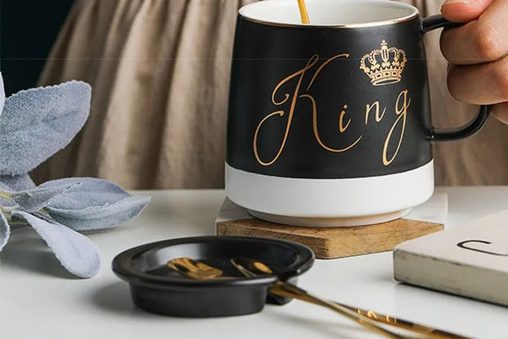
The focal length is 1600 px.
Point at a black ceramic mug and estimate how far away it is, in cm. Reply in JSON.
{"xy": [331, 112], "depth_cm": 73.3}
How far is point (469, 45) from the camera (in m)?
0.782
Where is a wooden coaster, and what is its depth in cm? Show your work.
Location: (334, 235)
Edges: (217, 232), (443, 228)
Size in the image = √((443 - 217)² + (232 - 228)²) = 226 px
Physical size ≈ 10.5 cm
Depth = focal length · physical size / size in the image = 1600 · 10.5 / 226 = 74.3 cm
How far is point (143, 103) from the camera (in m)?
0.997
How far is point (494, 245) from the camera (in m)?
0.696
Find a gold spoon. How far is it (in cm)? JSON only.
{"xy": [384, 317], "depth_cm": 64.7}
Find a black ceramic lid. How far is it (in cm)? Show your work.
Location: (213, 291)
Edges: (117, 276), (311, 266)
Size in the image = √((311 - 117)² + (276 - 266)²) = 194 px
Physical size ≈ 8.0 cm
Depth = focal length · physical size / size in the image = 1600 · 8.0 / 194 = 66.0 cm
